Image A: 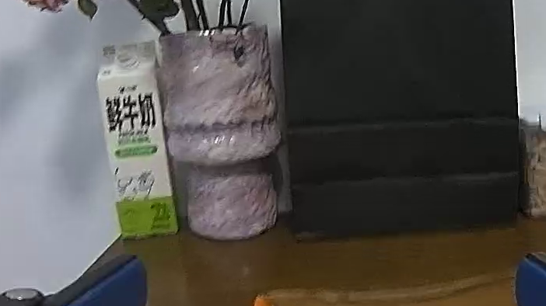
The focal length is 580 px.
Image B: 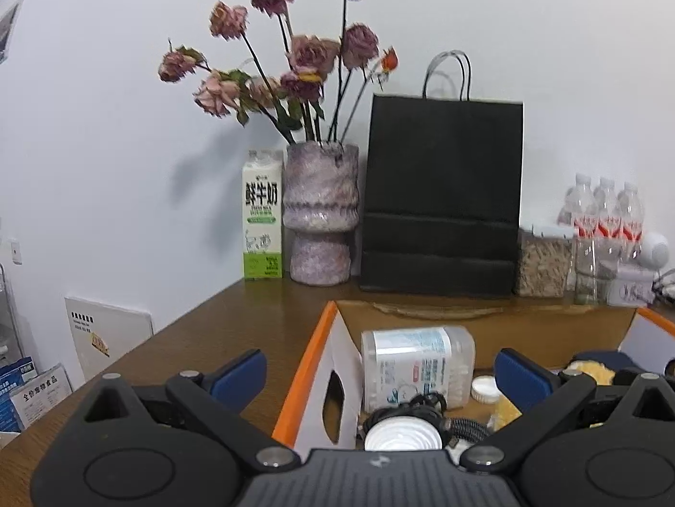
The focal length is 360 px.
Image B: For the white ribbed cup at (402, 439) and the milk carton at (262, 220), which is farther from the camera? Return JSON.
{"answer": "milk carton"}

